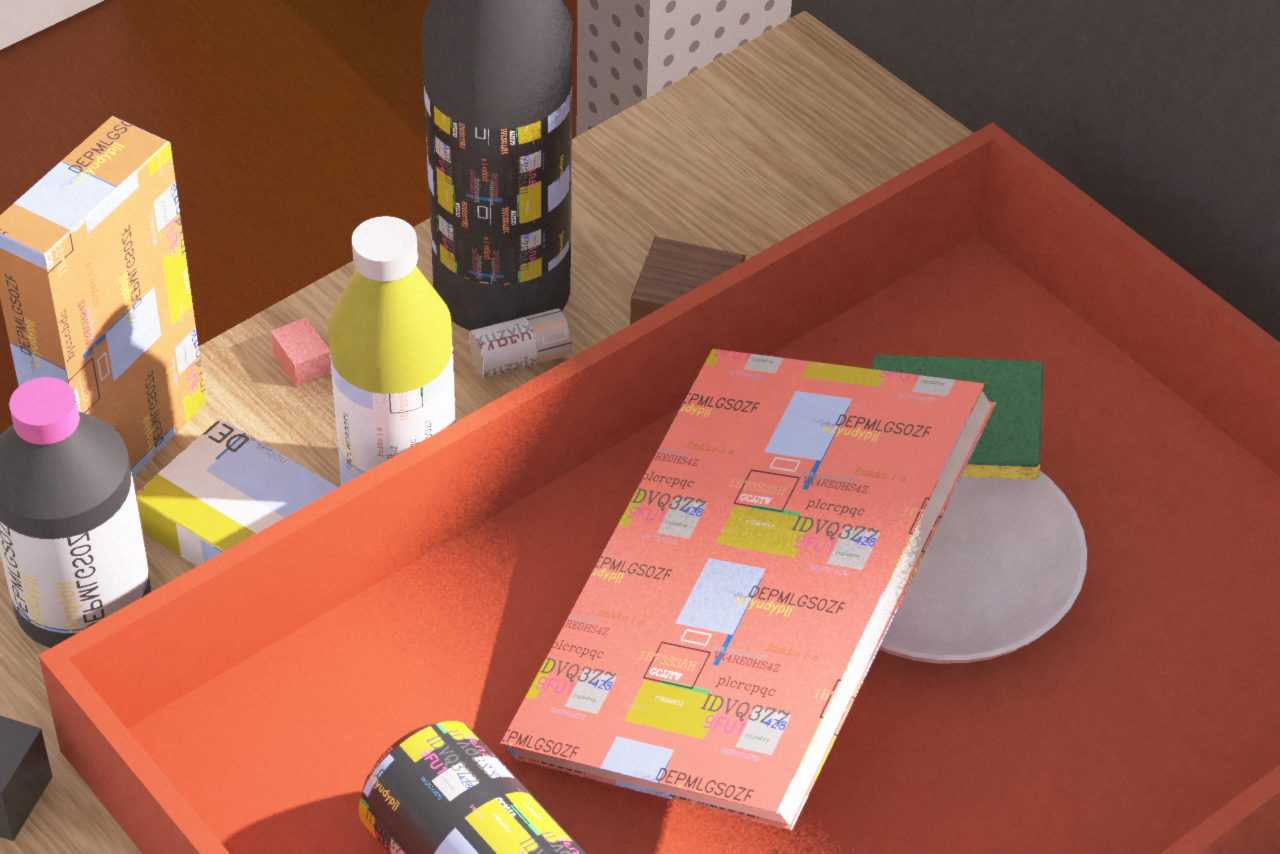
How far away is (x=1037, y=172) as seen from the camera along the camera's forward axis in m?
1.48

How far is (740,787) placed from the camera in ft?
3.98

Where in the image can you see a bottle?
[388, 351]

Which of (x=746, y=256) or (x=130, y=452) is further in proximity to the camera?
(x=746, y=256)

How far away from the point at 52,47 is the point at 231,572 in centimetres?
169.6

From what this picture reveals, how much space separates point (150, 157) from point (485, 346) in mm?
227

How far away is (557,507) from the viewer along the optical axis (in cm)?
141.1

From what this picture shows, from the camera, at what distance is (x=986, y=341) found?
149.8 cm

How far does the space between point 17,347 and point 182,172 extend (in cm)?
143.4

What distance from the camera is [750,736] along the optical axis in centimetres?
122.8

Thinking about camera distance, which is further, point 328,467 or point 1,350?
point 1,350

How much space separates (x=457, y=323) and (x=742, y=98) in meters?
0.25

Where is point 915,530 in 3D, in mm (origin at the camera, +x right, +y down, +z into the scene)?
(126, 48, 1262)

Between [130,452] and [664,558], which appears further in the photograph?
[130,452]

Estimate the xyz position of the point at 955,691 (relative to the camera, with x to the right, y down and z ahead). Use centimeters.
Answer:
(15.4, 12.9, 133.8)

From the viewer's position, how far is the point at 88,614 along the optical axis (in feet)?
4.35

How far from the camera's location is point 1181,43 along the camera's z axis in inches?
56.71

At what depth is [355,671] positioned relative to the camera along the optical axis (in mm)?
1337

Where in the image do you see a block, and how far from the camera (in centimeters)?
[301, 352], 146.0 centimeters
